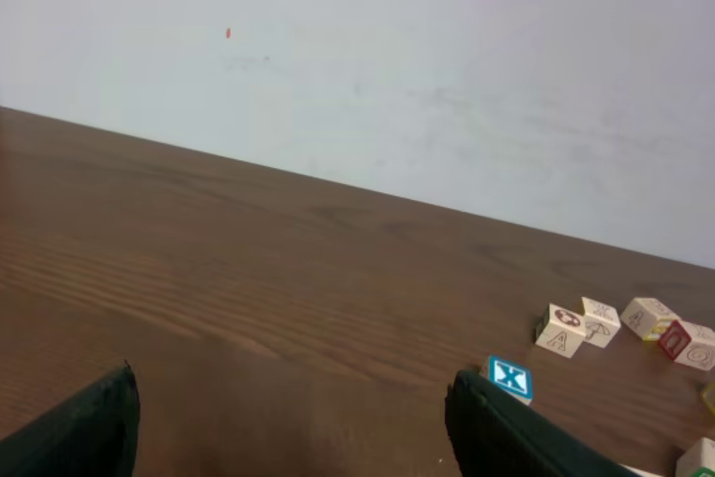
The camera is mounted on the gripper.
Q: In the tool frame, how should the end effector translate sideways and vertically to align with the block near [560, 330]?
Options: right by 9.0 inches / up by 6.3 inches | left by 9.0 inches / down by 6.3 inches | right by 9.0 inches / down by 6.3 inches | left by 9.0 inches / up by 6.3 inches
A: right by 9.0 inches / down by 6.3 inches
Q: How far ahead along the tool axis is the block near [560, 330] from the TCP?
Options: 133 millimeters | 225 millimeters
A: 225 millimeters
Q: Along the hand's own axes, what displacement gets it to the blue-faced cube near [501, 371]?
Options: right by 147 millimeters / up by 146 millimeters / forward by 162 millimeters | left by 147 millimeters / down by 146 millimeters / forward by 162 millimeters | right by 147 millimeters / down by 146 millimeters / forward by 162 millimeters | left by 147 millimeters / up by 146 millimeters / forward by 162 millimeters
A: right by 147 millimeters / down by 146 millimeters / forward by 162 millimeters
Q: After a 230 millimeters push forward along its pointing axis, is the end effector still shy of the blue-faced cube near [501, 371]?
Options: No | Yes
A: No
